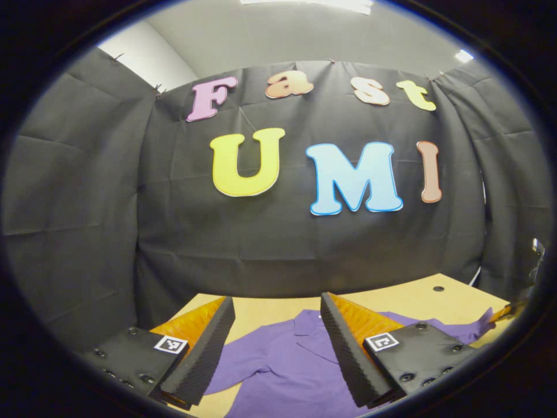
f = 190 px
(1) depth of the table at (x=416, y=296)
(in cm)
Solution: 46.2
(2) I'm trying to figure out how much farther back the spot at (x=245, y=80) is than the spot at (x=345, y=320). Any idea? (in cm)
Solution: 72.2
(3) Tell me how far into the scene the spot at (x=309, y=143) sits, measured from the camera. (in cm)
Solution: 69.5
(4) what is distance of the spot at (x=324, y=273) to the camera
(in cm)
Solution: 64.1
(5) How much distance separates the camera from the spot at (x=230, y=110)? (in cm)
Solution: 79.4
(6) Guess how far the spot at (x=173, y=238) is from the lens. (in cm)
Solution: 75.0
(7) how far the spot at (x=345, y=320) from the table at (x=416, y=296)
(in cm)
Solution: 65.3
(8) Quick one: depth of the spot at (x=400, y=134)? (in cm)
Solution: 62.4
